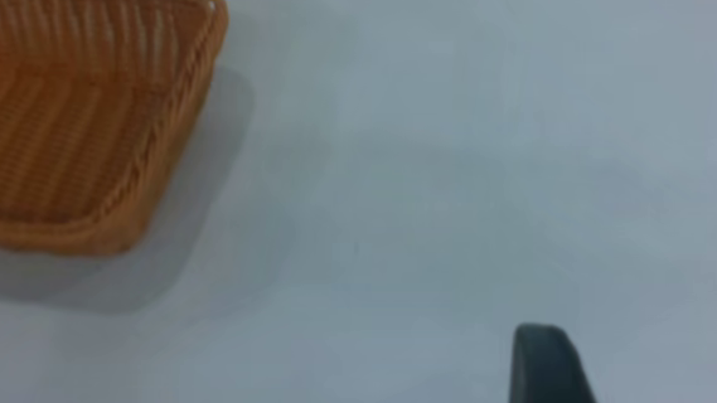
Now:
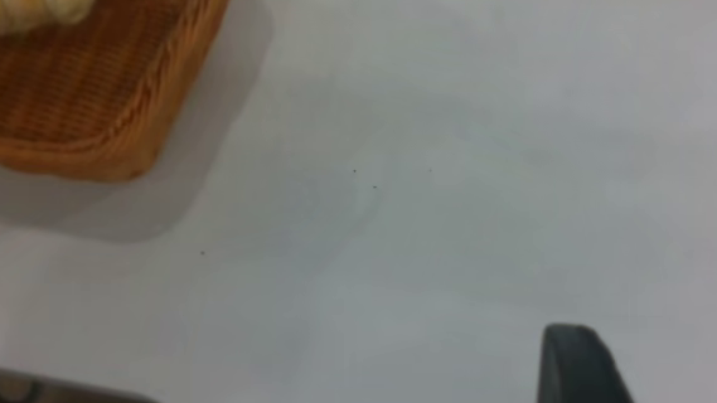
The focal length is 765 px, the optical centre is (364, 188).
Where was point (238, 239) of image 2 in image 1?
[226, 307]
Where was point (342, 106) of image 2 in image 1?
[321, 174]
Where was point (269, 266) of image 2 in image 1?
[256, 331]
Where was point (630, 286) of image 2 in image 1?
[601, 336]
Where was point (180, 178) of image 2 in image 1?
[169, 249]
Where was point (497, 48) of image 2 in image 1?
[465, 113]
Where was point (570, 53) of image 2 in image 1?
[534, 115]
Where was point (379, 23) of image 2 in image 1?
[354, 93]
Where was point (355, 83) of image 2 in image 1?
[334, 151]
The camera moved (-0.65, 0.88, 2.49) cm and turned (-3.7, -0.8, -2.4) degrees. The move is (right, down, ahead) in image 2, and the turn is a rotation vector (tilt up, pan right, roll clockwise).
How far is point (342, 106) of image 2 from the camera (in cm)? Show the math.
Match in image 1: (321, 174)
Lens distortion: small
With the camera's turn undone = (321, 174) rotated by (3.7, 0.8, 2.4) degrees = (333, 123)
Shift in y = 123 - 106 = 17 px
Pixels from centre = 123 - 188 = -65 px
Depth = (focal length × move down - pixels from centre × move ahead) / shift = (765 × 0.88 - (-65) × 2.49) / 17 = (673.2 - (-161.85)) / 17 = 835.05 / 17 = 49.1 cm
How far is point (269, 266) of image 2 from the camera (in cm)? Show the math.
Match in image 1: (256, 331)
Lens distortion: small
With the camera's turn undone = (256, 331) rotated by (3.7, 0.8, 2.4) degrees = (263, 276)
Shift in y = 276 - 266 = 10 px
Pixels from centre = 276 - 188 = 88 px
Depth = (focal length × move down - pixels from centre × move ahead) / shift = (765 × 0.88 - 88 × 2.49) / 10 = (673.2 - 219.12) / 10 = 454.08 / 10 = 45.4 cm
